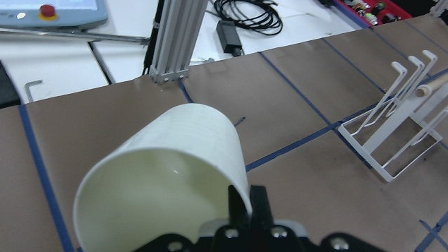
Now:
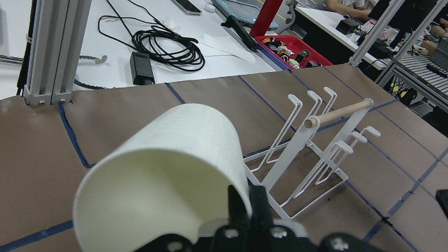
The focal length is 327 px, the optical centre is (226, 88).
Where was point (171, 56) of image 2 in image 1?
[252, 21]
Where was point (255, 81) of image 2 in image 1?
[338, 43]
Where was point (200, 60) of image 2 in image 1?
[279, 22]
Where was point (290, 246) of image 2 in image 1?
on the gripper
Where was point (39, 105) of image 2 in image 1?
[164, 82]
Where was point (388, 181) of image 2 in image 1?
out of view
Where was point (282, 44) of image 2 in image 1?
out of view
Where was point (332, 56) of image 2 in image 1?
[405, 3]
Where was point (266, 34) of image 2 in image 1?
out of view
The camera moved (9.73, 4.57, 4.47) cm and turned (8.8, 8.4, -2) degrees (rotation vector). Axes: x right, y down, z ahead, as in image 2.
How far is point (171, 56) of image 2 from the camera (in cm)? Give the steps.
Match in image 1: (252, 21)
Lens distortion: small
Without the rotation = (252, 21) rotated by (-8.8, -8.4, 2) degrees = (205, 72)
Disparity in x = 205 - 171 = 34 px
Pixels from centre = 205 - 226 = -21 px
Depth = (focal length * move right - pixels from centre * move ahead) / disparity = (327 * 9.73 - (-21) * 4.47) / 34 = (3181.71 - (-93.87)) / 34 = 3275.58 / 34 = 96.3 cm
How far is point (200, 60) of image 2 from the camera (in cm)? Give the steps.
Match in image 1: (279, 22)
Lens distortion: small
Without the rotation = (279, 22) rotated by (-8.8, -8.4, 2) degrees = (231, 75)
Disparity in x = 231 - 200 = 31 px
Pixels from centre = 231 - 226 = 5 px
Depth = (focal length * move right - pixels from centre * move ahead) / disparity = (327 * 9.73 - 5 * 4.47) / 31 = (3181.71 - 22.35) / 31 = 3159.36 / 31 = 101.9 cm
